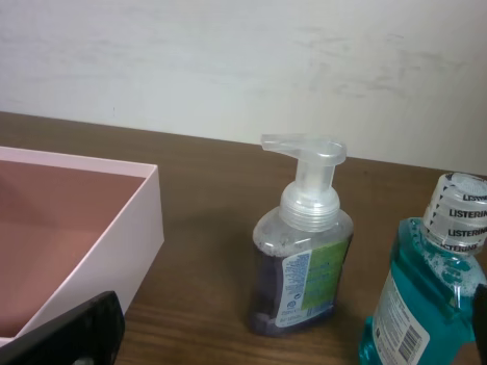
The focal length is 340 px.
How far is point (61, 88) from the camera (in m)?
0.597
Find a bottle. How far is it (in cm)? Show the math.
Location: (302, 233)
Opposite edges: (253, 234), (351, 237)
Apparent size = √((351 - 253)² + (237 - 234)²) = 98 px
Real size ≈ 7.3 cm
Distance = focal length × real size / apparent size = 340 × 7.3 / 98 = 25.3 cm
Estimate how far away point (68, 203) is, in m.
0.344
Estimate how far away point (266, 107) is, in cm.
59.3
